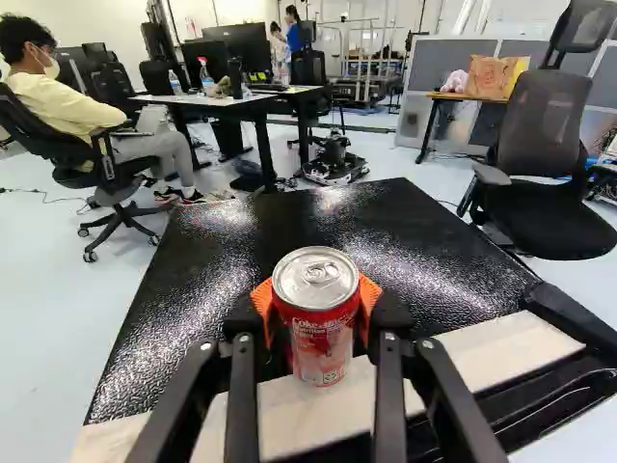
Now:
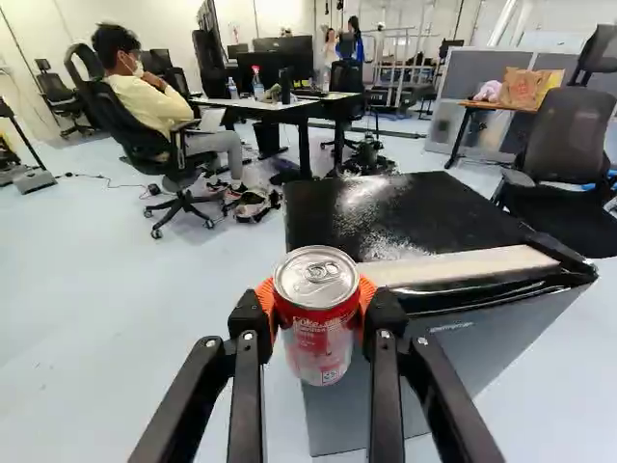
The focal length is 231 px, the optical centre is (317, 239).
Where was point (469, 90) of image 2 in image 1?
[436, 81]
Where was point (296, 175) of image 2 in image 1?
[258, 177]
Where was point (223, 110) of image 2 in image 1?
[162, 108]
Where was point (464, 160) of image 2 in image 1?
[434, 154]
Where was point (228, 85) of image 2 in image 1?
[169, 79]
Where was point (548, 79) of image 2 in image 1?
[514, 67]
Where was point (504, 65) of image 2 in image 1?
[469, 53]
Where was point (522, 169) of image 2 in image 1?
[494, 163]
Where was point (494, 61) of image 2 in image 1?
[459, 49]
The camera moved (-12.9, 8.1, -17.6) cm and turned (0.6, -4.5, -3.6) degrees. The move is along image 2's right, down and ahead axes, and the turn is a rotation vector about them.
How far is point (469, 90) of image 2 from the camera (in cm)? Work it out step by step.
Match in image 1: (436, 81)
Lens distortion: small
Without the rotation = (436, 81) rotated by (-0.6, 4.5, 3.6) degrees = (469, 86)
Shift in y = 86 - 90 = -4 px, too small to triangulate
Depth by eye ≈ 269.8 cm
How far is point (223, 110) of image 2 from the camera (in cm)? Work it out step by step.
Match in image 1: (162, 108)
Lens distortion: small
Without the rotation = (162, 108) rotated by (-0.6, 4.5, 3.6) degrees = (196, 109)
Shift in x = 196 - 223 = -27 px
Pixels from centre = 196 - 317 = -121 px
Depth = (focal length · move right - pixels from centre · move ahead) / shift = (231 · (-12.9) - (-121) · (-17.6)) / (-27) = (-2979.9 - 2129.6) / (-27) = -5109.5 / (-27) = 189.2 cm
